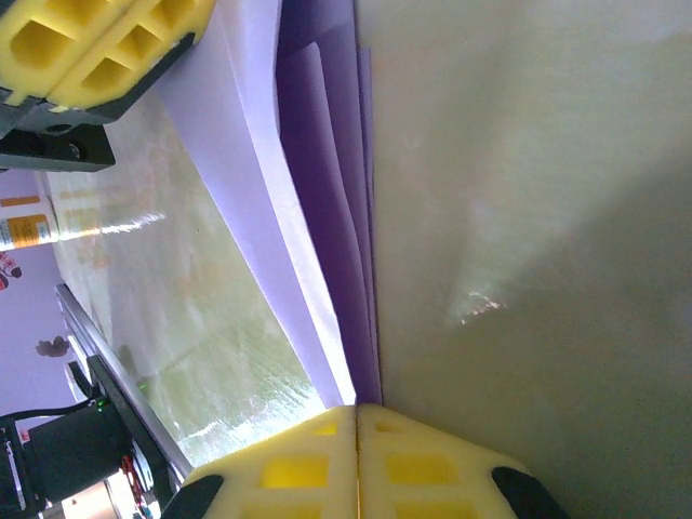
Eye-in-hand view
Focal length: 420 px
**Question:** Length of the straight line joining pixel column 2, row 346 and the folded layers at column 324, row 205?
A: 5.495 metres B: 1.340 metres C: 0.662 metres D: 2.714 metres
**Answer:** C: 0.662 metres

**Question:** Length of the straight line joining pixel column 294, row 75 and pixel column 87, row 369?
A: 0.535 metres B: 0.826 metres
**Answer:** A: 0.535 metres

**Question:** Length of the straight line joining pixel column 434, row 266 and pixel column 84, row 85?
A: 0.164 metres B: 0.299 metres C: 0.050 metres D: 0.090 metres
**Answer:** D: 0.090 metres

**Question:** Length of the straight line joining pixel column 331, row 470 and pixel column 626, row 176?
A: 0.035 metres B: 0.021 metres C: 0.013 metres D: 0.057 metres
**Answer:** D: 0.057 metres

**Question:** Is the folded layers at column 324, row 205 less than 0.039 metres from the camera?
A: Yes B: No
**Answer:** B: No

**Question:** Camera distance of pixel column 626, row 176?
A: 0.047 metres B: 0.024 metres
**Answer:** A: 0.047 metres

